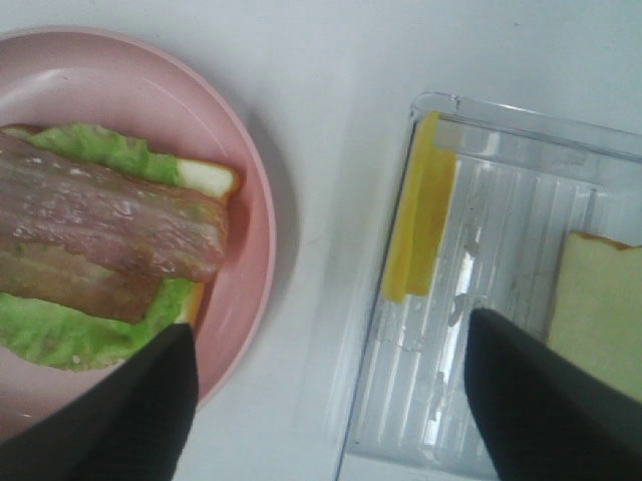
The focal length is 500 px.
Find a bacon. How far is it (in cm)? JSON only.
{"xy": [136, 225], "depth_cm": 23.9}
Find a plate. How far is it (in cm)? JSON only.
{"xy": [63, 75], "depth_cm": 26.3}
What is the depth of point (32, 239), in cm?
23.9
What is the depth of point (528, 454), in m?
0.091
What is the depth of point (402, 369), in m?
0.276
